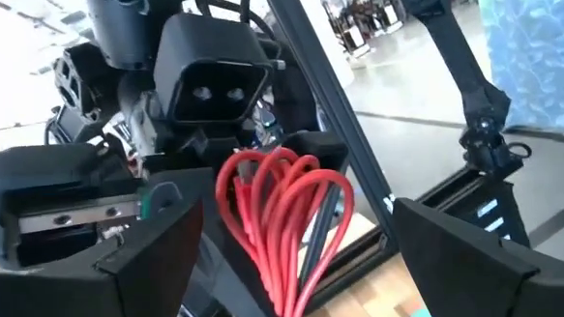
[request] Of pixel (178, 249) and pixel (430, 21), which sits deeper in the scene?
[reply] Pixel (430, 21)
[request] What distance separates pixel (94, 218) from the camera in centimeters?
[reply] ~14.4 centimeters
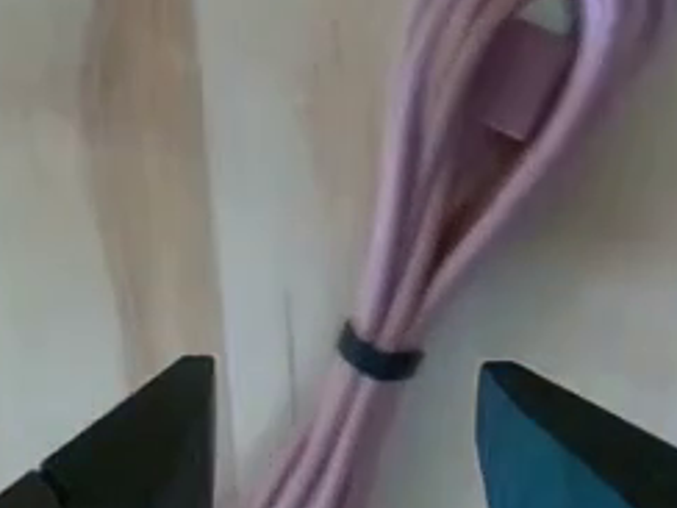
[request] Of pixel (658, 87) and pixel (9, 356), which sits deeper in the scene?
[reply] Pixel (9, 356)
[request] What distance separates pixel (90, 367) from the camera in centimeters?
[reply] ~17.8 centimeters
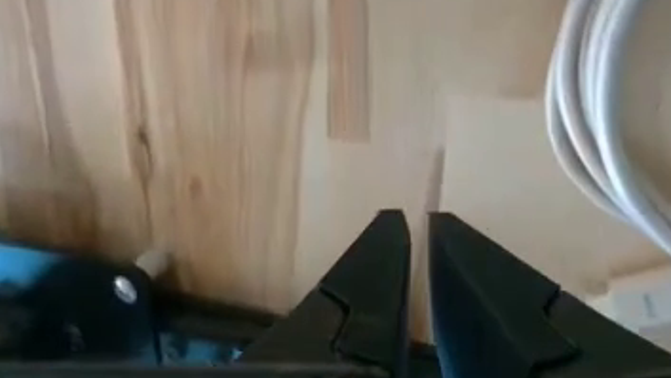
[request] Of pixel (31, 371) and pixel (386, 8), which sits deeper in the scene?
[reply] Pixel (386, 8)
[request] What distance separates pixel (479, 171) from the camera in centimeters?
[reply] ~23.1 centimeters
